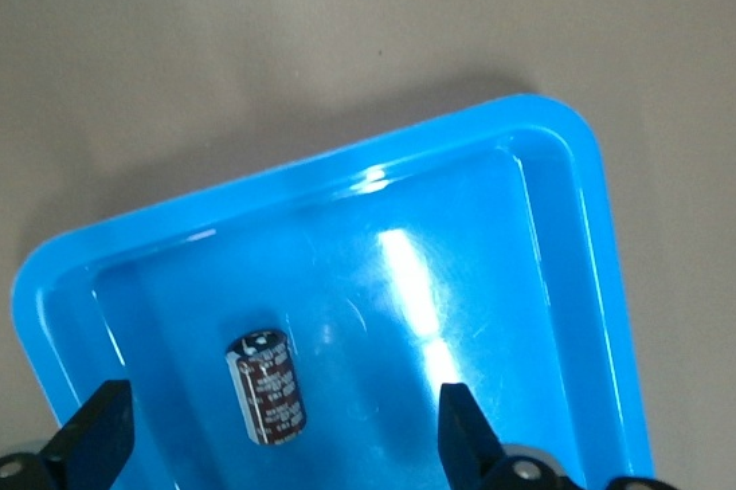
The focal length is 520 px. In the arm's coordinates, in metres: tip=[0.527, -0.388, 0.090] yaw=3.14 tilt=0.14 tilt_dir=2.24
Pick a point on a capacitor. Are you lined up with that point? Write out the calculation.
Capacitor: pixel (258, 356)
Spot straight below the gripper: (280, 302)
Error right in the image ≈ -0.011 m
Error up in the image ≈ -0.015 m
Image right, in the arm's axes = (cos(yaw), sin(yaw)) = (cos(3.14), sin(3.14)) = (-1.000, 0.002)
Image up, in the arm's axes = (-sin(yaw), cos(yaw)) = (-0.002, -1.000)
Move = error right · image right + error up · image up = -0.011 · (-1.000, 0.002) + (-0.015) · (-0.002, -1.000) = (0.011, 0.015) m
Goal = tip + move = (0.527, -0.388) + (0.011, 0.015) = (0.538, -0.373) m
Distance to move = √(0.011² + 0.015²) = 0.019 m
Lined up (within 0.02 m)? 0.019 < 0.02, so yes
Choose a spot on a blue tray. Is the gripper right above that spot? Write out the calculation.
Blue tray: pixel (429, 254)
Spot straight below the gripper: (280, 302)
Error right in the image ≈ 0.074 m
Error up in the image ≈ 0.022 m
Image right, in the arm's axes = (cos(yaw), sin(yaw)) = (cos(3.14), sin(3.14)) = (-1.000, 0.002)
Image up, in the arm's axes = (-sin(yaw), cos(yaw)) = (-0.002, -1.000)
Move = error right · image right + error up · image up = 0.074 · (-1.000, 0.002) + 0.022 · (-0.002, -1.000) = (-0.074, -0.022) m
Goal = tip + move = (0.527, -0.388) + (-0.074, -0.022) = (0.453, -0.410) m
Distance to move = √((-0.074)² + (-0.022)²) = 0.077 m
Lined up (within 0.02 m)? 0.077 ≥ 0.02, so no
